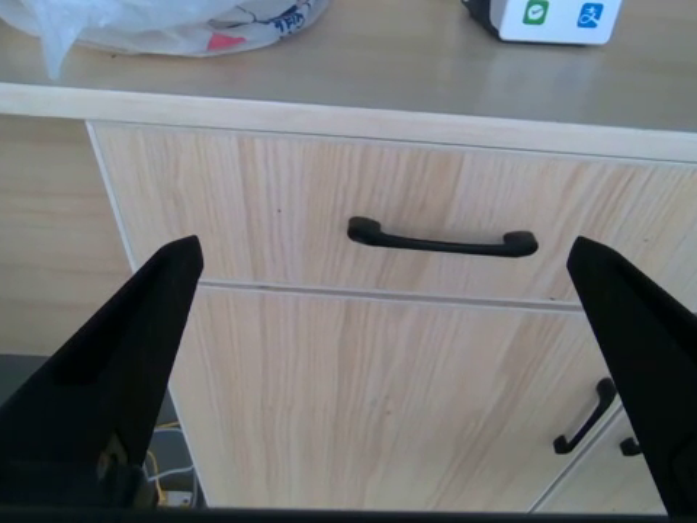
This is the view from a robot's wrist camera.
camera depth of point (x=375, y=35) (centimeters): 37.0
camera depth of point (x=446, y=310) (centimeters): 37.5
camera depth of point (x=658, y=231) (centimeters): 31.9
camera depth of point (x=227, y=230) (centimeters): 32.3
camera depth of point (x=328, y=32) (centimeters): 36.7
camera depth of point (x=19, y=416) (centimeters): 7.1
